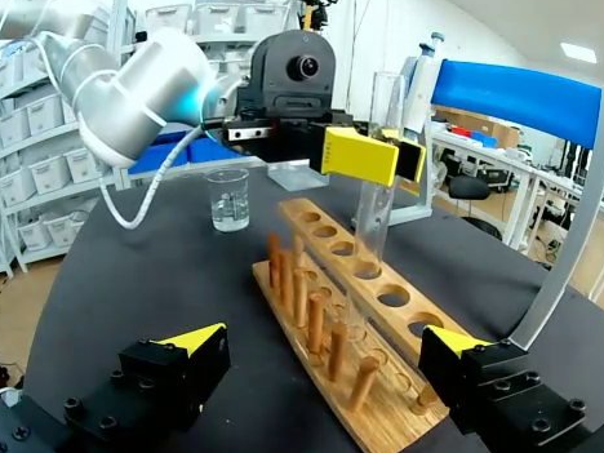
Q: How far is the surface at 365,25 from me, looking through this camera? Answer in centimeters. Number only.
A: 215.4
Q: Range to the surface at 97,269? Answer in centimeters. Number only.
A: 30.7
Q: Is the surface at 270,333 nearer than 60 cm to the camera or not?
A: yep
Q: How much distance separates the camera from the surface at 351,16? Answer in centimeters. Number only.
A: 205.0
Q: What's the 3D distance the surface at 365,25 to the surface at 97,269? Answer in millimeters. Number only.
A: 2942
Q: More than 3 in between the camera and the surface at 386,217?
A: yep
